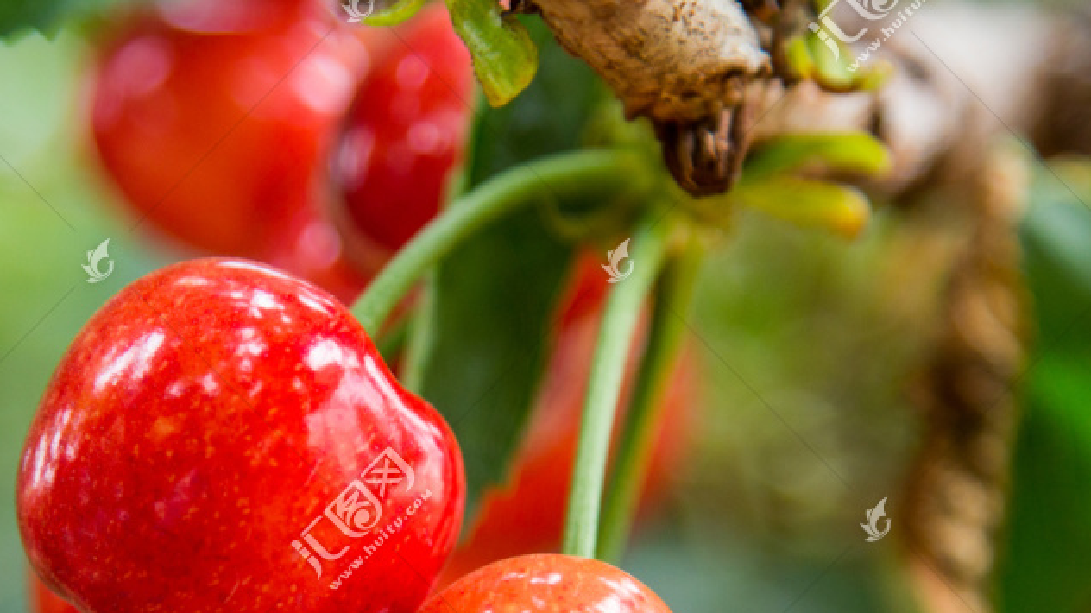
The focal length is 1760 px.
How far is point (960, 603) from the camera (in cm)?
15.3
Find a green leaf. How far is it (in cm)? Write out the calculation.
Pixel: (503, 278)
Edges: (468, 506), (551, 40)
Apparent size = √((551 - 468)² + (506 - 40)²) = 473 px
Physical size ≈ 3.1 cm
Distance = focal length · physical size / apparent size = 1760 · 3.1 / 473 = 11.5 cm
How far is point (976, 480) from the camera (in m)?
0.15
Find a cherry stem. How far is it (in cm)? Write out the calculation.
Pixel: (606, 392)
Edges: (572, 551), (644, 233)
Apparent size = √((644 - 572)² + (551 - 233)²) = 326 px
Physical size ≈ 1.9 cm
Distance = focal length · physical size / apparent size = 1760 · 1.9 / 326 = 10.3 cm
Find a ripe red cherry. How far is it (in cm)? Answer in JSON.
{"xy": [233, 484], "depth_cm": 9.0}
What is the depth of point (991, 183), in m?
0.15
